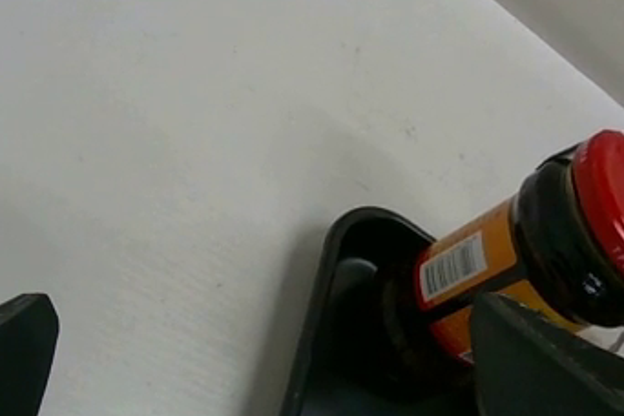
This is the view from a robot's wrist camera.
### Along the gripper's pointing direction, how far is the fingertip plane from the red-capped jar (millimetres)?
63 millimeters

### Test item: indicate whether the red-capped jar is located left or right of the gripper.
right

